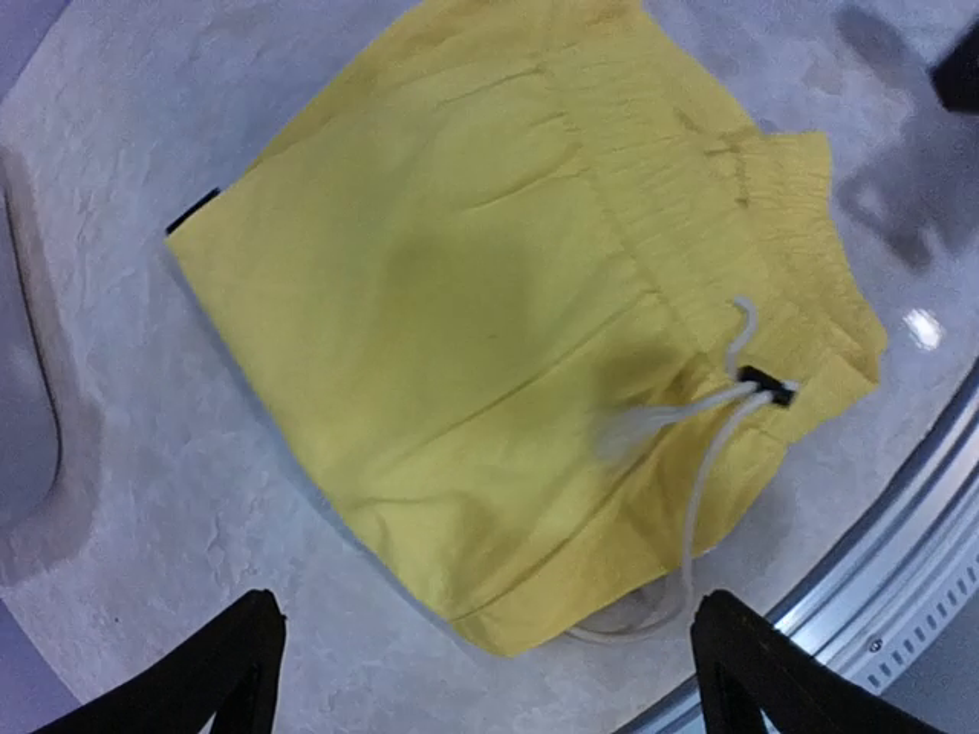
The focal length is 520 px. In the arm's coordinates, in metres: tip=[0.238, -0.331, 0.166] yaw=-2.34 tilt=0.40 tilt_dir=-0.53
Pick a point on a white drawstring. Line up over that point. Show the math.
White drawstring: pixel (637, 424)
Where the gripper would land: (516, 473)
Gap right in the picture: about 0.048 m
Gap up in the picture: about 0.023 m
Picture right, in the arm's axes = (cos(yaw), sin(yaw)) = (cos(-2.34), sin(-2.34)) = (-0.696, -0.718)
Picture up, in the arm's axes = (-sin(yaw), cos(yaw)) = (0.718, -0.696)
Move = gap right * picture right + gap up * picture up = 0.048 * (-0.696, -0.718) + 0.023 * (0.718, -0.696) = (-0.017, -0.050) m
New position = tip + move = (0.238, -0.331) + (-0.017, -0.050) = (0.221, -0.381) m
Distance to move = sqrt((-0.017)^2 + (-0.050)^2) = 0.053 m
Already lined up (within 0.02 m)? 0.053 >= 0.02, so no
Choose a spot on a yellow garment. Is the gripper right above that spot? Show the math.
Yellow garment: pixel (497, 243)
Where the gripper would land: (516, 473)
Gap right in the picture: about -0.008 m
Gap up in the picture: about 0.094 m
Picture right, in the arm's axes = (cos(yaw), sin(yaw)) = (cos(-2.34), sin(-2.34)) = (-0.696, -0.718)
Picture up, in the arm's axes = (-sin(yaw), cos(yaw)) = (0.718, -0.696)
Move = gap right * picture right + gap up * picture up = -0.008 * (-0.696, -0.718) + 0.094 * (0.718, -0.696) = (0.073, -0.060) m
New position = tip + move = (0.238, -0.331) + (0.073, -0.060) = (0.311, -0.391) m
Distance to move = sqrt(0.073^2 + (-0.060)^2) = 0.094 m
Lined up (within 0.02 m)? 0.094 >= 0.02, so no
